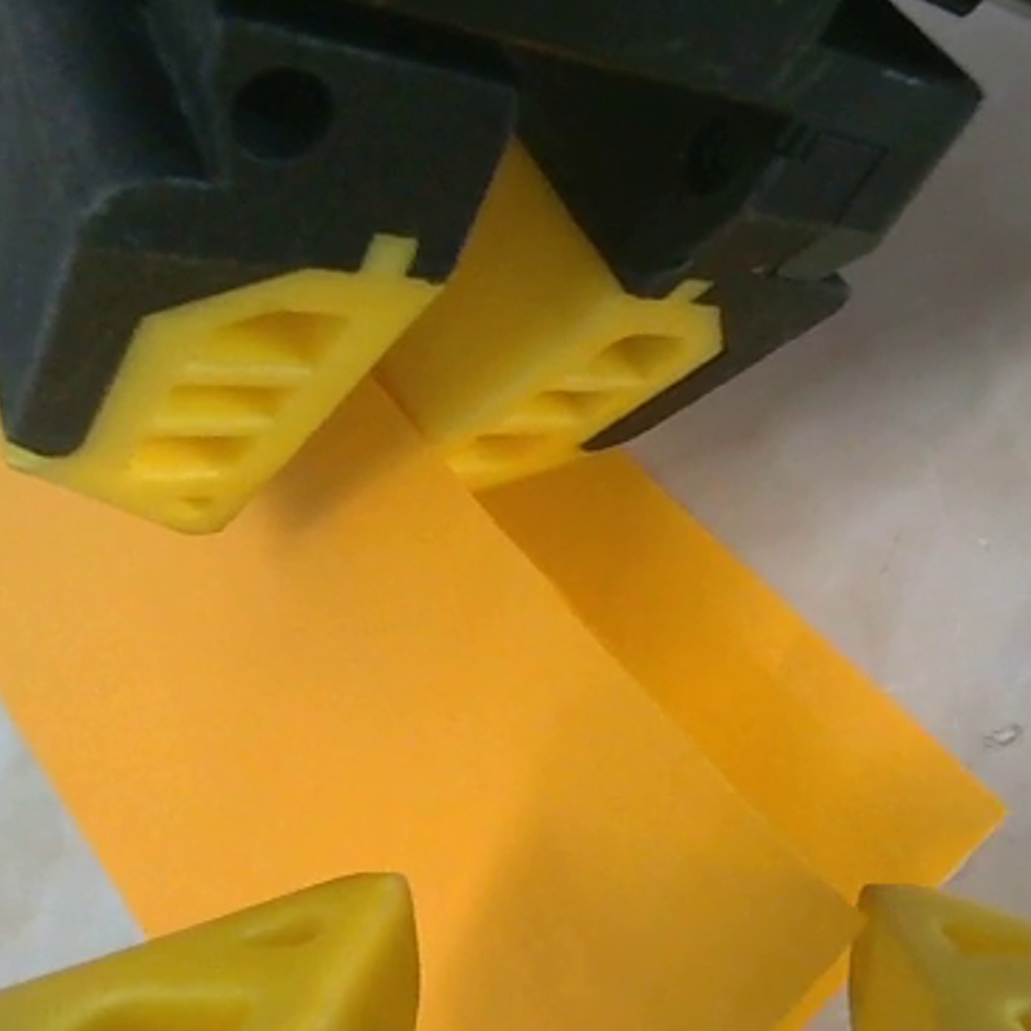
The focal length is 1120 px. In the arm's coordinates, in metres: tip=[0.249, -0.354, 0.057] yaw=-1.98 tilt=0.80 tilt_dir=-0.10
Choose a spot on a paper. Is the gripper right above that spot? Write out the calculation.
Paper: pixel (448, 749)
Where the gripper would land: (651, 934)
Error right in the image ~ -0.020 m
Error up in the image ~ 0.016 m
Image right, in the arm's axes = (cos(yaw), sin(yaw)) = (cos(-1.98), sin(-1.98)) = (-0.398, -0.917)
Image up, in the arm's axes = (-sin(yaw), cos(yaw)) = (0.917, -0.398)
Move = error right * image right + error up * image up = -0.020 * (-0.398, -0.917) + 0.016 * (0.917, -0.398) = (0.023, 0.012) m
Goal = tip + move = (0.249, -0.354) + (0.023, 0.012) = (0.272, -0.342) m
Distance to move = sqrt(0.023**2 + 0.012**2) = 0.026 m
Lined up (within 0.02 m)? 0.026 >= 0.02, so no
